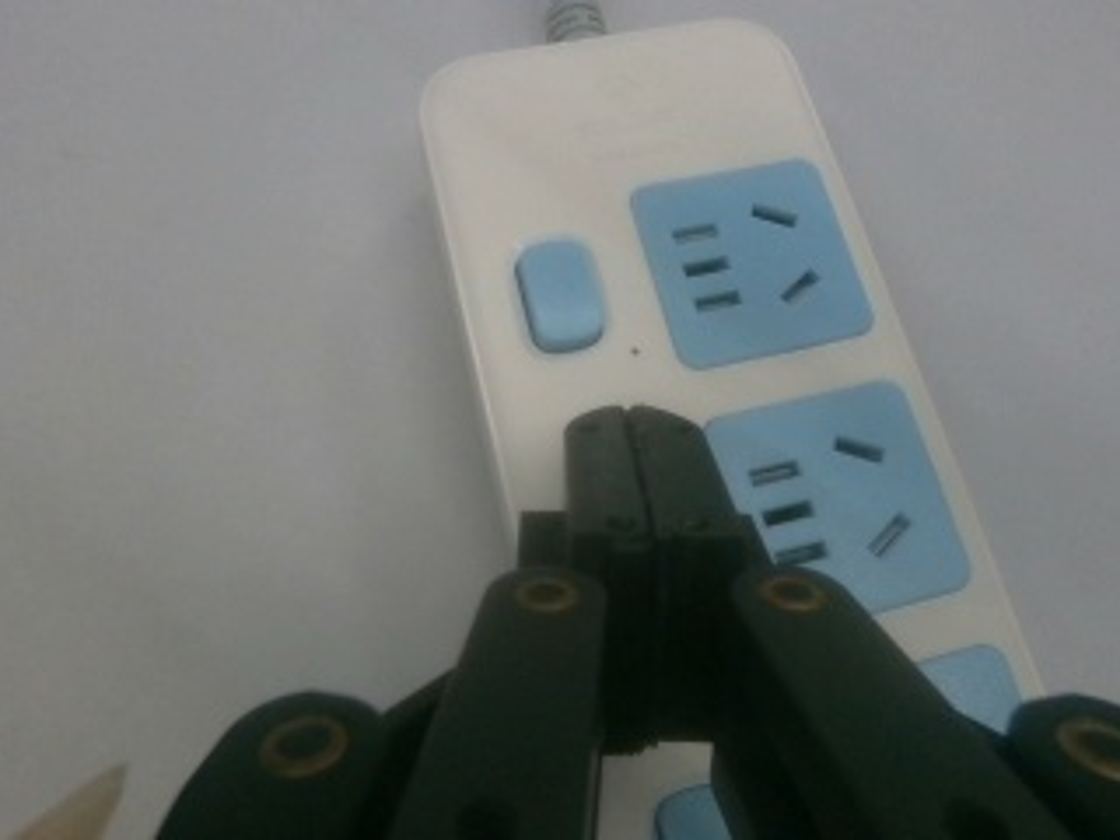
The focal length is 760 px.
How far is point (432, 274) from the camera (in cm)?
15.4
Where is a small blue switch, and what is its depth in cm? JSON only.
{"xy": [558, 267], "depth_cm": 12.2}
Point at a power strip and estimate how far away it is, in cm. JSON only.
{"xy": [670, 285], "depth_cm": 12.3}
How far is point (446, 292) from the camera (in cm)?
15.3
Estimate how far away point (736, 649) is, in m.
0.069
